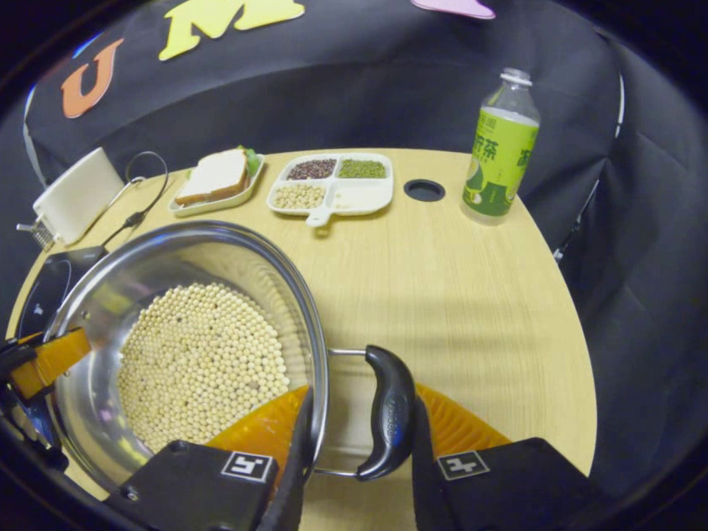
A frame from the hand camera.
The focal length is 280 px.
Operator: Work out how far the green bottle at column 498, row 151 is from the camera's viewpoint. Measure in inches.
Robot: It's 8.3 in away.
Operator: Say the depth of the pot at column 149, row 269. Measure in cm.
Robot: Roughly 20.7 cm from the viewpoint.
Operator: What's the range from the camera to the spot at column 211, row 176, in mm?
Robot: Its depth is about 362 mm.
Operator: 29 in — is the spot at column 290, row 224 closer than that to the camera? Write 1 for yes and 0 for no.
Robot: 1
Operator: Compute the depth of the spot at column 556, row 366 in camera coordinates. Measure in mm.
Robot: It's roughly 171 mm from the lens.
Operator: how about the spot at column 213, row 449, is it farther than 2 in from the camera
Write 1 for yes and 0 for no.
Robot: 1
